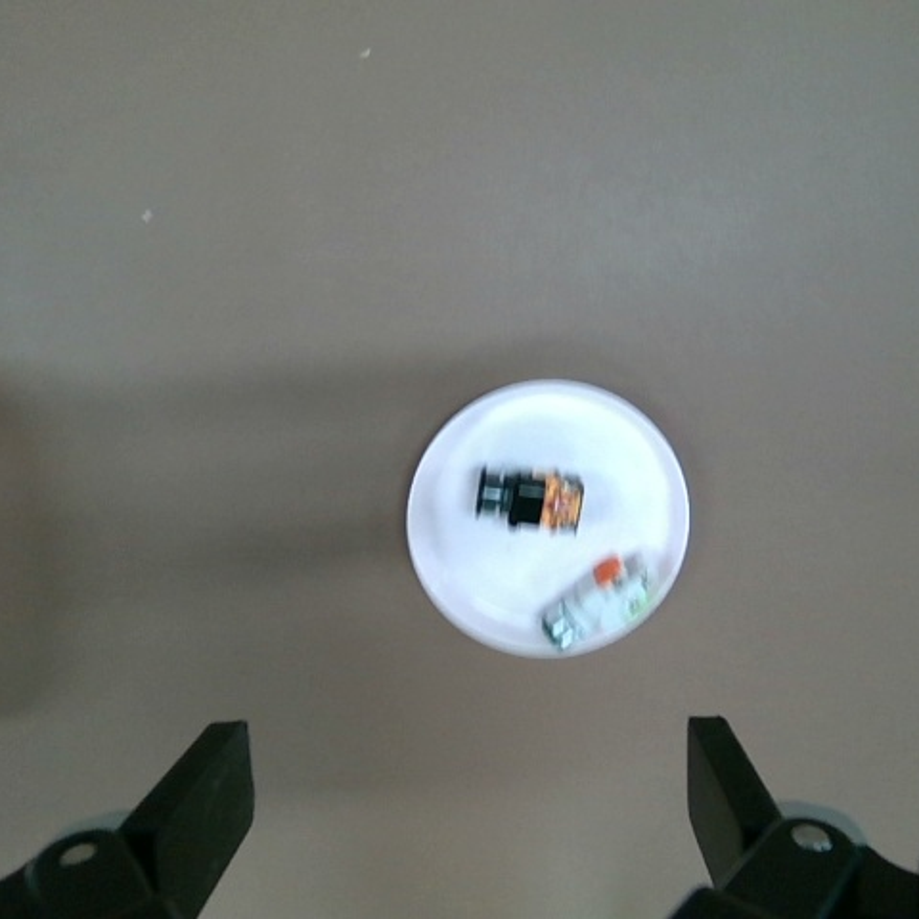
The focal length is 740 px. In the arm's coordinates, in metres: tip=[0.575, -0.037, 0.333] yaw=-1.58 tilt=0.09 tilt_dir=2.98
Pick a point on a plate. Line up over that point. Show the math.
Plate: pixel (489, 575)
Spot straight below the gripper: (503, 448)
Error right in the picture ~ -0.011 m
Error up in the picture ~ -0.088 m
Picture right, in the arm's axes = (cos(yaw), sin(yaw)) = (cos(-1.58), sin(-1.58)) = (-0.009, -1.000)
Picture up, in the arm's axes = (-sin(yaw), cos(yaw)) = (1.000, -0.009)
Move = error right * picture right + error up * picture up = -0.011 * (-0.009, -1.000) + (-0.088) * (1.000, -0.009) = (-0.088, 0.012) m
Target = tip + move = (0.575, -0.037) + (-0.088, 0.012) = (0.487, -0.025) m
Length of the move = sqrt((-0.088)**2 + 0.012**2) = 0.089 m
Already lined up (within 0.02 m)? 0.089 >= 0.02, so no
